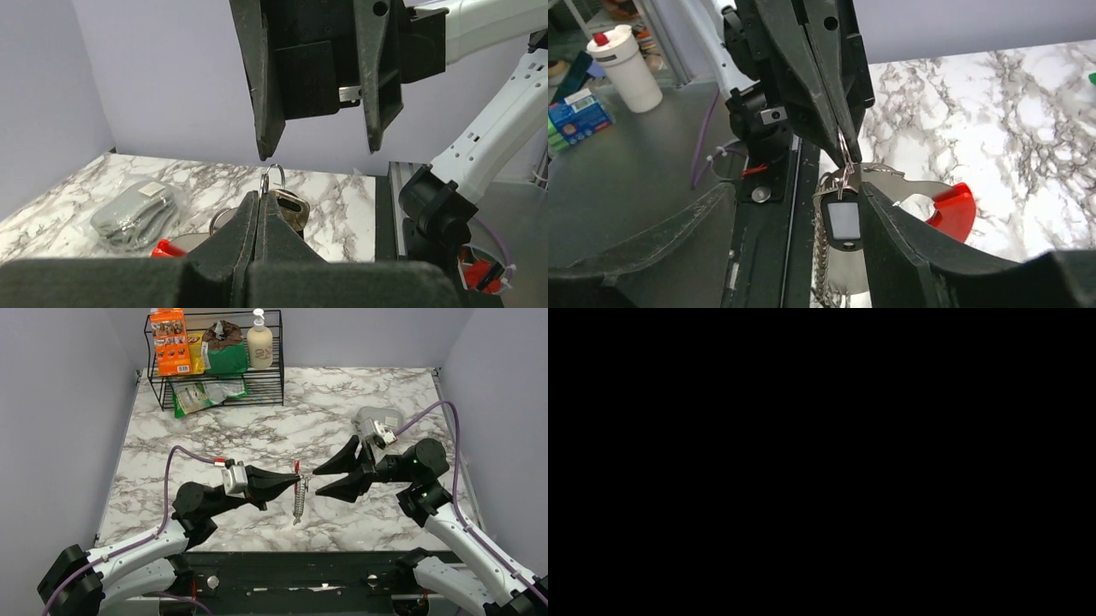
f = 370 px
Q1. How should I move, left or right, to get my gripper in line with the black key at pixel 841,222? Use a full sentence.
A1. For alignment with the black key at pixel 841,222, the direction of travel is right.

